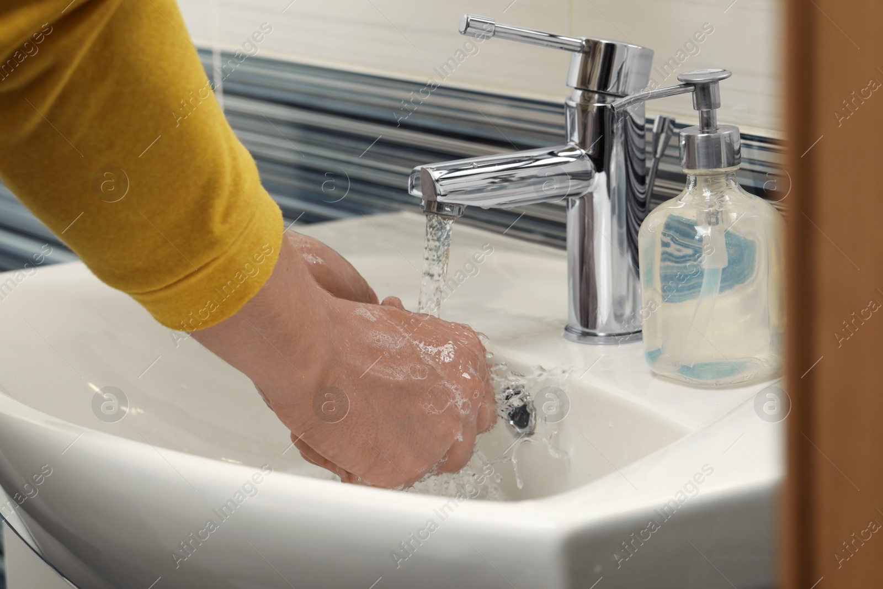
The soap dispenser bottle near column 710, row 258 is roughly 0.071 m across.
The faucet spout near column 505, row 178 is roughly 0.029 m across.
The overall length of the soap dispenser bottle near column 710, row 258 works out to 0.159 m.
